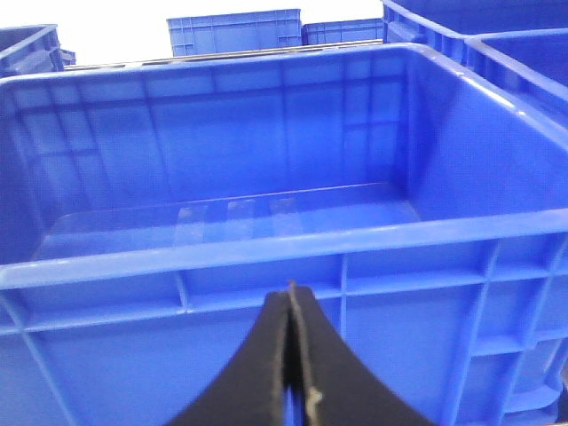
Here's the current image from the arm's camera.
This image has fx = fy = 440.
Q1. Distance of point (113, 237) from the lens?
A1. 46.8 centimeters

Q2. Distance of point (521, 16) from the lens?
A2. 74.2 centimeters

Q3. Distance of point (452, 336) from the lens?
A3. 21.9 centimeters

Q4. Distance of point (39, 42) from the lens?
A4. 63.1 centimeters

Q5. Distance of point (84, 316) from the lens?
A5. 18.3 centimeters

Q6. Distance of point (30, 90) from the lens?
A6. 43.2 centimeters

